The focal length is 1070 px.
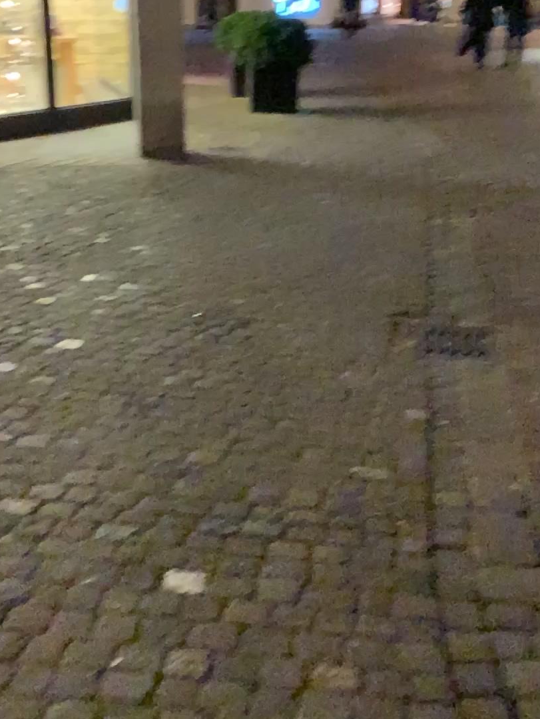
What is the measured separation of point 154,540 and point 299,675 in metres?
0.61

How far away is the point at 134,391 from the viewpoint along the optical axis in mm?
3554

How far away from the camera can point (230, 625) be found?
2.33 metres

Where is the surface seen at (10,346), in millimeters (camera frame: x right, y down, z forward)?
(-952, -49, 3902)

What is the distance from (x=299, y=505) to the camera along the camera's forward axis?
9.39 ft

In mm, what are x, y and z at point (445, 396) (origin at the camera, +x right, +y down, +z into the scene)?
(589, 122, 3618)

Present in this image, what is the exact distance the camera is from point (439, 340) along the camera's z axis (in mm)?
4144

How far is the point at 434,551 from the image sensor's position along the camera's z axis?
8.74 ft

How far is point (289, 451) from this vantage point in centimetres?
318

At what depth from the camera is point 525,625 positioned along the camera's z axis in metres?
2.36

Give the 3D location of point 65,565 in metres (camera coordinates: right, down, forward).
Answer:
(-0.48, 0.48, 2.52)

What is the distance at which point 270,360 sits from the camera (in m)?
3.89

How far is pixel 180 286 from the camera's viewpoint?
4712 mm
